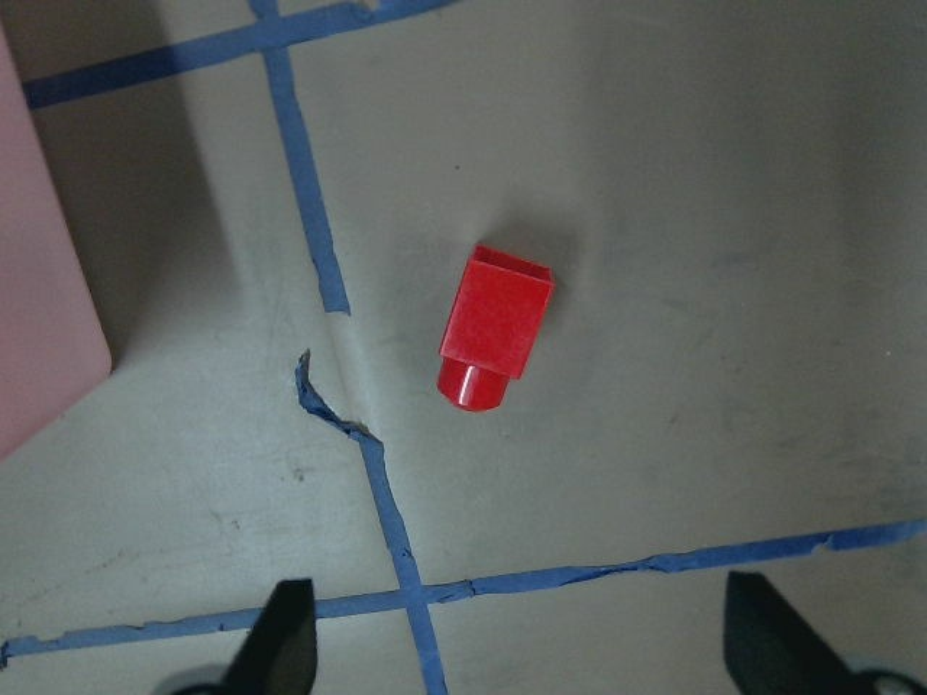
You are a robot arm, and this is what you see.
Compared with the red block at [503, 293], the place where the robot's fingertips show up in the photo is lower.
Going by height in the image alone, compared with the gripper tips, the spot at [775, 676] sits lower.
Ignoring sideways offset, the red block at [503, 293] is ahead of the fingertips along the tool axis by 8 centimeters.
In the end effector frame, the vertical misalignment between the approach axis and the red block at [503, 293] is 7 centimeters up.
